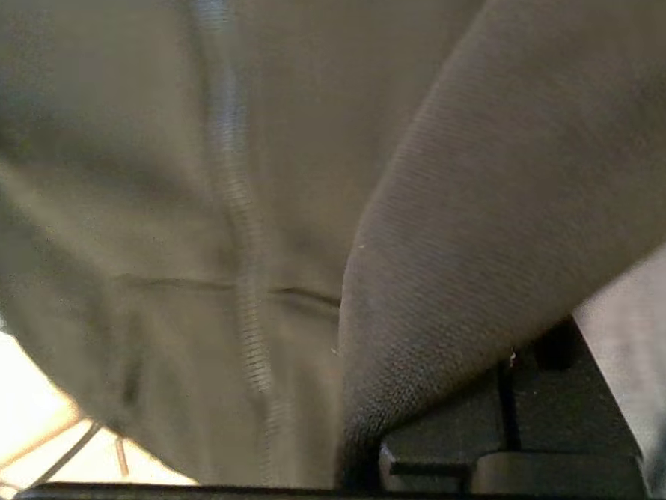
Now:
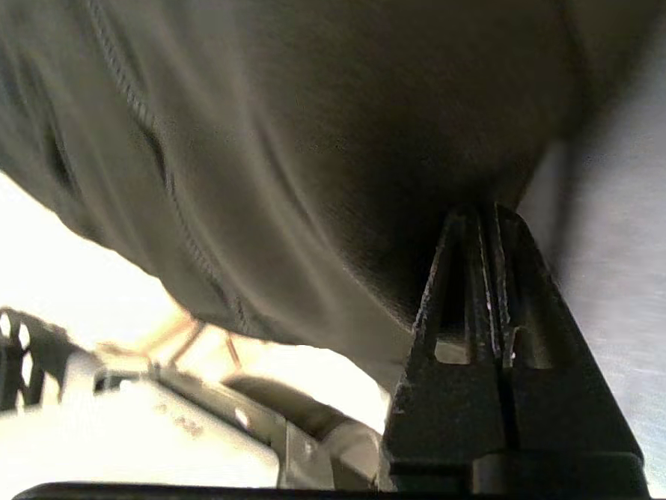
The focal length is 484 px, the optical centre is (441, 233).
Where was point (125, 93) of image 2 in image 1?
[265, 374]
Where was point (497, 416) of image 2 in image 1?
on the gripper
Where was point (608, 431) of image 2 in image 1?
on the gripper
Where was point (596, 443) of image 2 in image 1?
on the gripper
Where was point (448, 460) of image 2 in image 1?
on the gripper
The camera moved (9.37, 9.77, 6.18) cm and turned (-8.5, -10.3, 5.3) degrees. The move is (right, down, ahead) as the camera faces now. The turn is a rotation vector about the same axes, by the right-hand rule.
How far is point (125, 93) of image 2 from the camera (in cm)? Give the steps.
Same point in image 1: (265, 374)
Lens distortion: small
With the camera's turn undone = (265, 374) rotated by (8.5, 10.3, -5.3) degrees = (372, 305)
Shift in x = 372 - 125 = 247 px
Pixels from centre = 372 - 441 = -69 px
Depth = (focal length * move right - pixels from centre * move ahead) / shift = (484 * 9.37 - (-69) * 6.18) / 247 = (4535.08 - (-426.42)) / 247 = 4961.5 / 247 = 20.1 cm
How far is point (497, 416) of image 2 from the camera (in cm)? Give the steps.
Same point in image 1: it moves with the camera, so can't triangulate
Depth ≈ 7.2 cm
